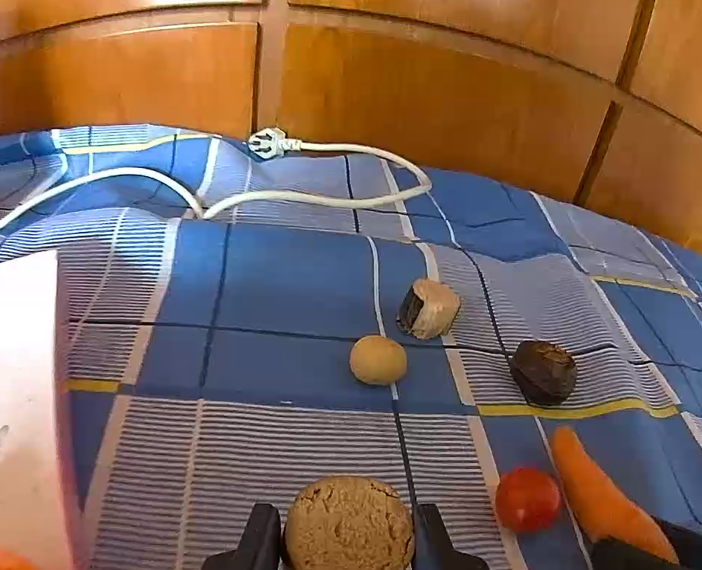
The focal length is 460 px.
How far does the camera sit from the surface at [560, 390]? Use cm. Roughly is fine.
Close to 23 centimetres.
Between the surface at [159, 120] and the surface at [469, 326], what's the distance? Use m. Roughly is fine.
The distance is about 0.36 metres.
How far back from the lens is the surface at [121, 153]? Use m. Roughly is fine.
It's roughly 0.41 metres from the lens.
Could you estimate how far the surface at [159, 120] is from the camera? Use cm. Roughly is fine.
Somewhere near 42 centimetres.
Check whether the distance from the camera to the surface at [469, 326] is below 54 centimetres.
Yes
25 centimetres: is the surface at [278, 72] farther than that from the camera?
Yes
